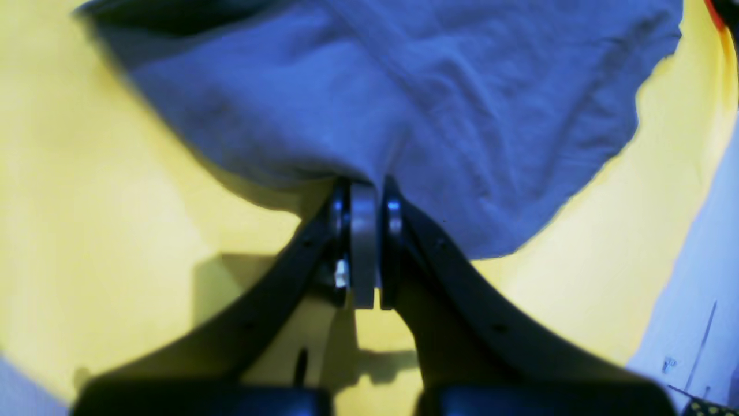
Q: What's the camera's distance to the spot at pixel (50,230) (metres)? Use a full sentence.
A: Looking through the camera, the spot at pixel (50,230) is about 0.122 metres away.
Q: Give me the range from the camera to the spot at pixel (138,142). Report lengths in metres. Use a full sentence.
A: The distance from the camera to the spot at pixel (138,142) comes out to 0.131 metres.
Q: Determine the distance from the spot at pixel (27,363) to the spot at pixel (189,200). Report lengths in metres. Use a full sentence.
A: Between the spot at pixel (27,363) and the spot at pixel (189,200), the distance is 0.087 metres.
